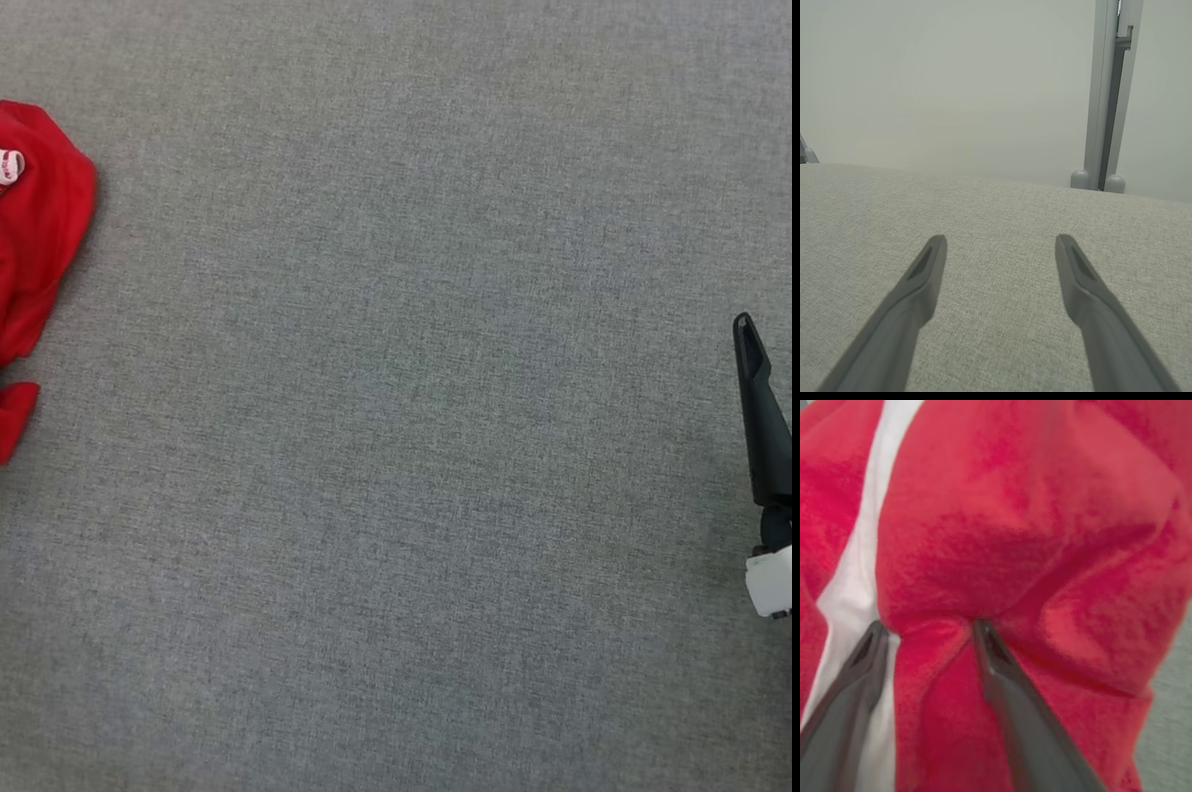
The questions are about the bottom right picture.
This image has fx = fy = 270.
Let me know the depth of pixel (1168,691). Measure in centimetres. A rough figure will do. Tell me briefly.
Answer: 13 cm, roughly.
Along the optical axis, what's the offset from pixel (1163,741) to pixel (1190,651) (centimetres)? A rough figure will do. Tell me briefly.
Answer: That's about 2 cm.
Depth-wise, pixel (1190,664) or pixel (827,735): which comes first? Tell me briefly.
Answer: Closer: pixel (827,735)
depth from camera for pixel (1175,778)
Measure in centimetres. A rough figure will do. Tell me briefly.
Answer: That's 11 cm.
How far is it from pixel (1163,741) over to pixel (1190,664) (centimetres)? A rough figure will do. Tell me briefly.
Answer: Close to 4 cm.
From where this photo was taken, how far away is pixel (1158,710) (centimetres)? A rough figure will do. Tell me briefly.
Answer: Close to 13 cm.
